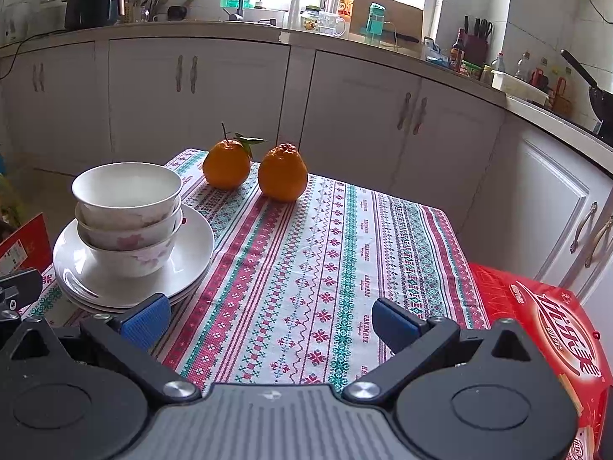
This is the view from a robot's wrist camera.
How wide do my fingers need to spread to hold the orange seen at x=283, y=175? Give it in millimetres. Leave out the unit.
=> 81
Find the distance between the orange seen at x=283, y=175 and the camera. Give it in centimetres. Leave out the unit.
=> 48.6
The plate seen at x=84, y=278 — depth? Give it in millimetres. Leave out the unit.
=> 292
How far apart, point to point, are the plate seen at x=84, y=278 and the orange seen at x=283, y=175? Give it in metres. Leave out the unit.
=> 0.323
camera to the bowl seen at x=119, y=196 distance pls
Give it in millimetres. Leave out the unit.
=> 312
